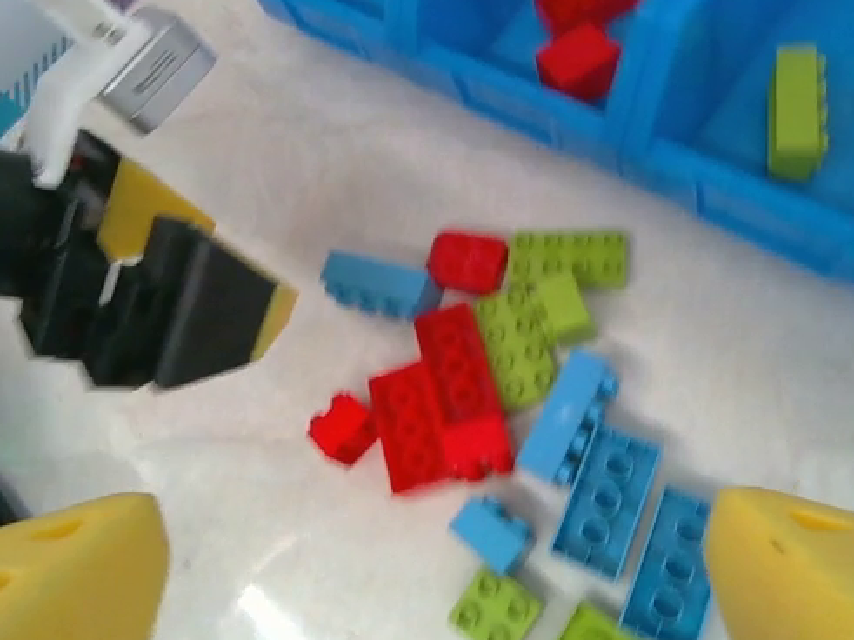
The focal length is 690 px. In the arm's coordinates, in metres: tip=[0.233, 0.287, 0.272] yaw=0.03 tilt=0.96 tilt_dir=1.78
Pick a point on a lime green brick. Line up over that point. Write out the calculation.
Lime green brick: pixel (498, 609)
Where the gripper would land: (575, 595)
Offset right in the picture ≈ -0.033 m
Offset up in the picture ≈ -0.006 m
Picture right, in the arm's axes = (cos(yaw), sin(yaw)) = (cos(0.03), sin(0.03)) = (1.000, 0.030)
Picture up, in the arm's axes = (-sin(yaw), cos(yaw)) = (-0.030, 1.000)
Move = offset right × picture right + offset up × picture up = -0.033 × (1.000, 0.030) + (-0.006) × (-0.030, 1.000) = (-0.033, -0.007) m
New position = tip + move = (0.233, 0.287) + (-0.033, -0.007) = (0.200, 0.280) m
Distance to move = √((-0.033)² + (-0.007)²) = 0.034 m
Lined up to begin with (within 0.02 m)? 0.034 ≥ 0.02, so no
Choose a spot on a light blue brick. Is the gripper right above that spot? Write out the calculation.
Light blue brick: pixel (573, 413)
Where the gripper would land: (575, 595)
Offset right in the picture ≈ 0.009 m
Offset up in the picture ≈ 0.076 m
Picture right, in the arm's axes = (cos(yaw), sin(yaw)) = (cos(0.03), sin(0.03)) = (1.000, 0.030)
Picture up, in the arm's axes = (-sin(yaw), cos(yaw)) = (-0.030, 1.000)
Move = offset right × picture right + offset up × picture up = 0.009 × (1.000, 0.030) + 0.076 × (-0.030, 1.000) = (0.007, 0.076) m
New position = tip + move = (0.233, 0.287) + (0.007, 0.076) = (0.240, 0.363) m
Distance to move = √(0.007² + 0.076²) = 0.076 m
Lined up (within 0.02 m)? 0.076 ≥ 0.02, so no
